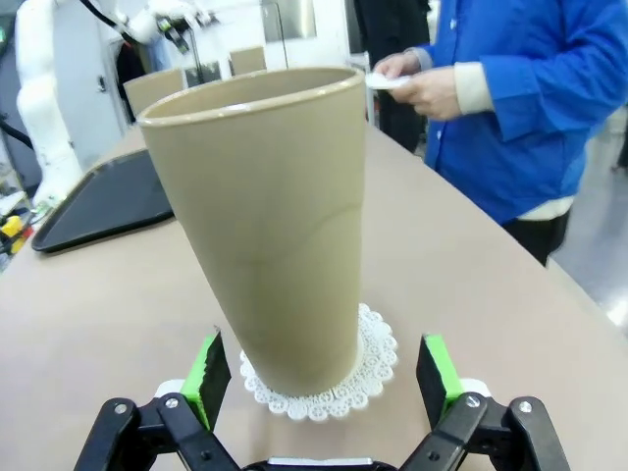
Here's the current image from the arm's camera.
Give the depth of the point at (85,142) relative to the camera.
approx. 3668 mm

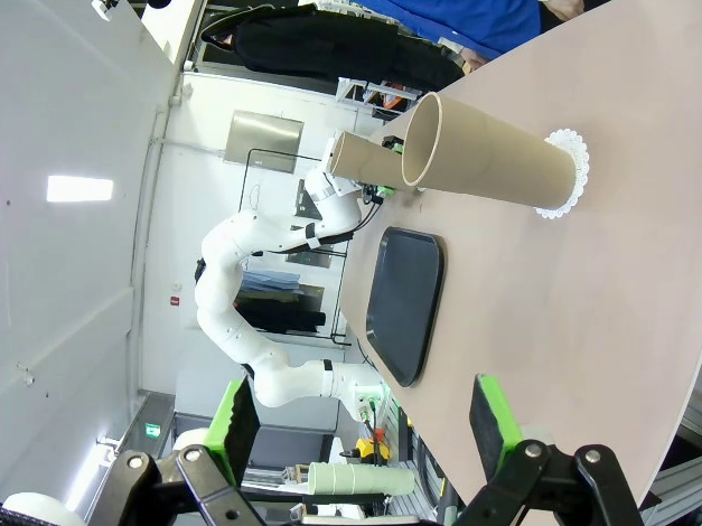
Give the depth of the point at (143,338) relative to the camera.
approx. 4722 mm

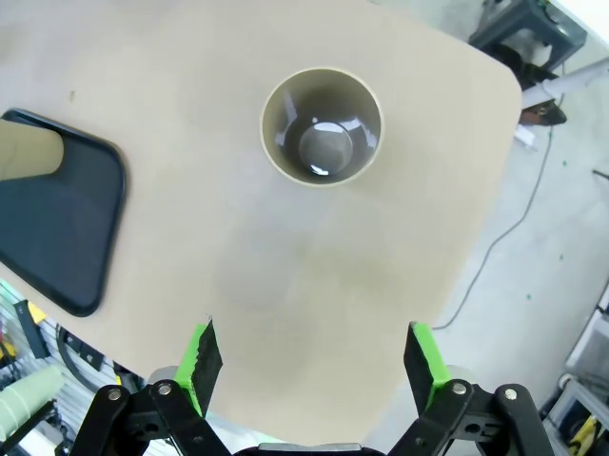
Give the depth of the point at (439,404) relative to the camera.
approx. 93 mm

